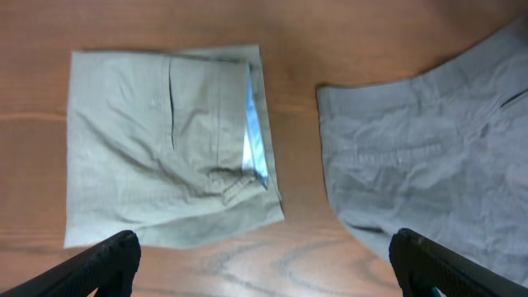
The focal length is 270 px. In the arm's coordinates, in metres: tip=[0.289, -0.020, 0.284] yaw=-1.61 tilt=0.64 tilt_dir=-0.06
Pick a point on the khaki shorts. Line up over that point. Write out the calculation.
Khaki shorts: at (160, 184)
Spot straight below the gripper: (261, 209)
Offset right in the image: about -0.131 m
Offset up in the image: about 0.031 m
Image right, in the arm's axes = (cos(yaw), sin(yaw)) = (cos(-1.61), sin(-1.61)) = (-0.039, -0.999)
Image up, in the arm's axes = (-sin(yaw), cos(yaw)) = (0.999, -0.039)
Move = offset right * image right + offset up * image up = -0.131 * (-0.039, -0.999) + 0.031 * (0.999, -0.039) = (0.036, 0.130) m
Goal = tip + move = (0.289, -0.020) + (0.036, 0.130) = (0.325, 0.110) m
Distance to move = sqrt(0.036^2 + 0.130^2) = 0.135 m
Lined up before moving (within 0.02 m)? 0.135 >= 0.02, so no
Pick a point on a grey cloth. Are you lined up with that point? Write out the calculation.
Grey cloth: at (424, 134)
Spot straight below the gripper: (261, 209)
Offset right in the image: about 0.245 m
Offset up in the image: about 0.112 m
Image right, in the arm's axes = (cos(yaw), sin(yaw)) = (cos(-1.61), sin(-1.61)) = (-0.039, -0.999)
Image up, in the arm's axes = (-sin(yaw), cos(yaw)) = (0.999, -0.039)
Move = offset right * image right + offset up * image up = 0.245 * (-0.039, -0.999) + 0.112 * (0.999, -0.039) = (0.102, -0.249) m
Goal = tip + move = (0.289, -0.020) + (0.102, -0.249) = (0.391, -0.269) m
Distance to move = sqrt(0.102^2 + (-0.249)^2) = 0.269 m
Lined up (within 0.02 m)? 0.269 >= 0.02, so no
